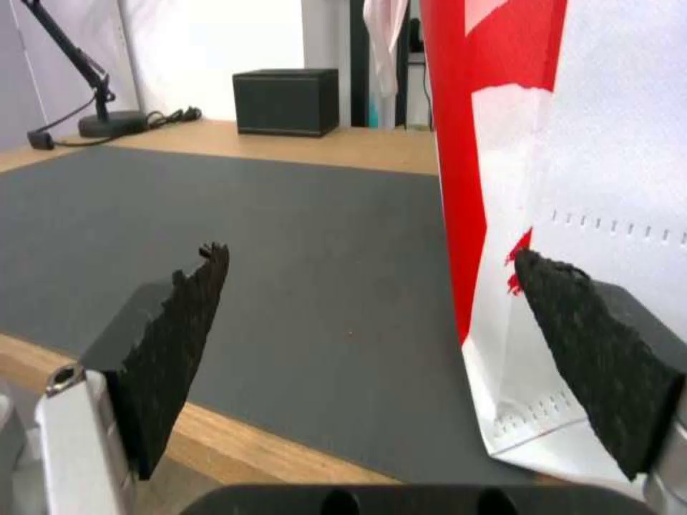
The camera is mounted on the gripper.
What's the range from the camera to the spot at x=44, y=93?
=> Around 1109 millimetres
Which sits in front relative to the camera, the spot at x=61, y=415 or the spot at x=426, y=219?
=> The spot at x=61, y=415
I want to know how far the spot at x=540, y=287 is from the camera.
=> Around 109 millimetres
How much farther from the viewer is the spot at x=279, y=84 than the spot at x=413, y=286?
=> Around 411 millimetres
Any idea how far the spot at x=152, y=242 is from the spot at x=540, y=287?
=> Around 398 millimetres
